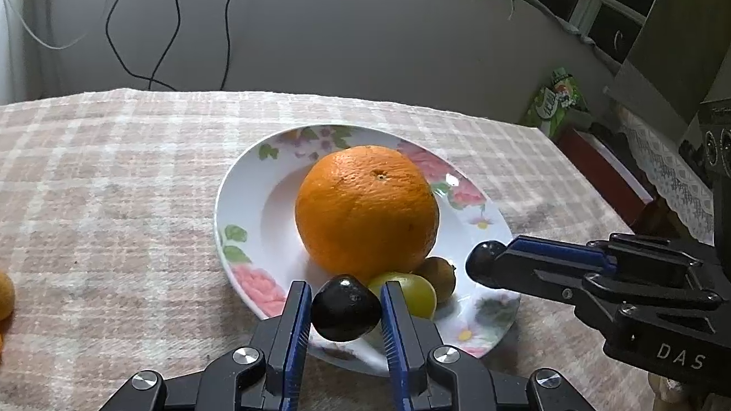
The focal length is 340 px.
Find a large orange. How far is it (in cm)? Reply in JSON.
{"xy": [366, 209], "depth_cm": 14.6}
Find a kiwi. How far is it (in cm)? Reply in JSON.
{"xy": [433, 269], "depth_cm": 17.2}
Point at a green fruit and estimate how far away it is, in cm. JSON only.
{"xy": [418, 291], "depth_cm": 13.7}
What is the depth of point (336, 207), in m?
0.148
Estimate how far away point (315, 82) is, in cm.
63.0
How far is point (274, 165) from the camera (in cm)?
20.5
